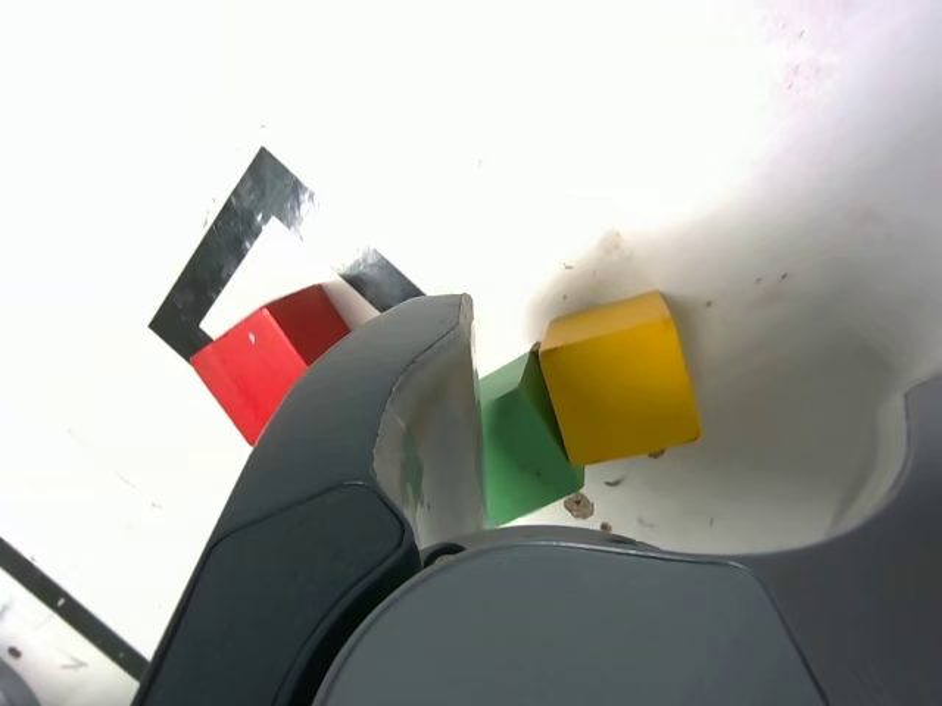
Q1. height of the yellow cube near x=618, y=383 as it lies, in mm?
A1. 40

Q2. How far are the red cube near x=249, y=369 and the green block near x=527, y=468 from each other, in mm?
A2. 100

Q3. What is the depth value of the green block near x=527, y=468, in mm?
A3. 185

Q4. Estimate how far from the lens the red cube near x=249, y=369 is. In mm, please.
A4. 197

